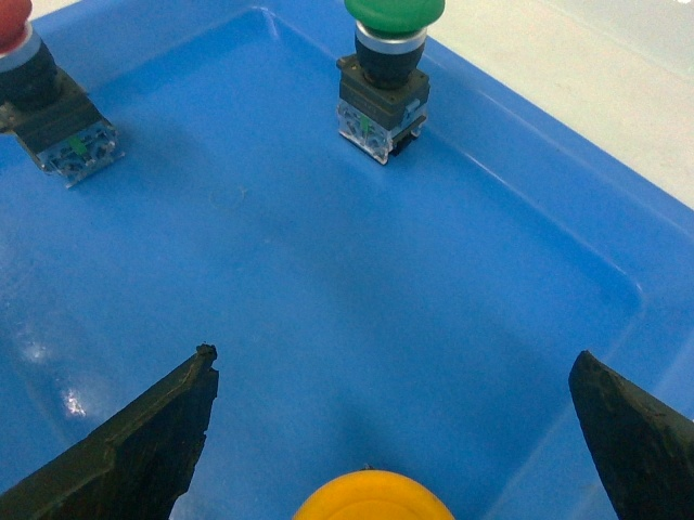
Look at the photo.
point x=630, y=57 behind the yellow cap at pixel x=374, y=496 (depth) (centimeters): 18.4
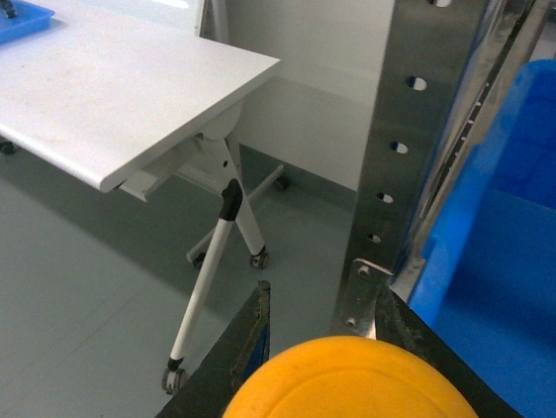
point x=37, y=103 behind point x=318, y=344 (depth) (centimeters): 65.7
